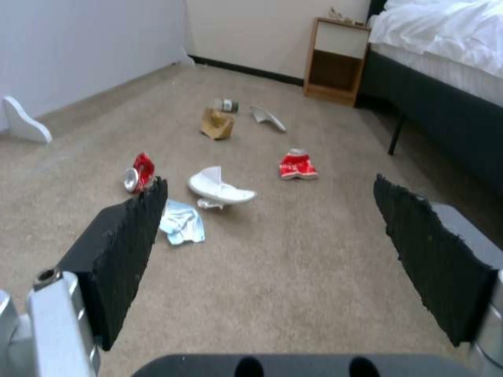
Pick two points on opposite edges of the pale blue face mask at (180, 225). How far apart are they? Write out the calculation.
Physical span ~ 10.3 cm
Edge pixels: (178, 202), (183, 242)
Span in the image = sqrt((183 - 178)**2 + (242 - 202)**2) = 40 px
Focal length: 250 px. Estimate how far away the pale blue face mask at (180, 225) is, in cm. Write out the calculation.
Depth = focal length * physical span / span in the image = 250 * 10.3 / 40 = 64.4 cm
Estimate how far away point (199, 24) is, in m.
2.248
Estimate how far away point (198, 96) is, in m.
1.630
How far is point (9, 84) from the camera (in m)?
0.892
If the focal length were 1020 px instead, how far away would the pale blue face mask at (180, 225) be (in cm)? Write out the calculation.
Depth = focal length * physical span / span in the image = 1020 * 10.3 / 40 = 262.6 cm
